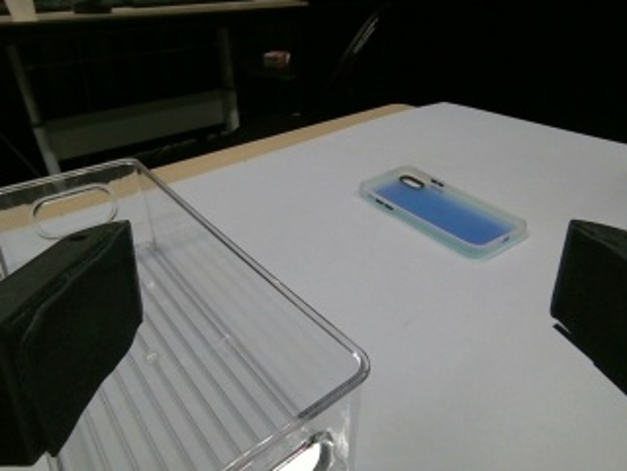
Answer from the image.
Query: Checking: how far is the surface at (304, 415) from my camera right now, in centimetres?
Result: Approx. 14.1 cm.
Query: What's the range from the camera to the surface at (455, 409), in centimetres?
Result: Approx. 21.9 cm.
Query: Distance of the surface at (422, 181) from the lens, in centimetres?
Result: Approx. 44.9 cm.
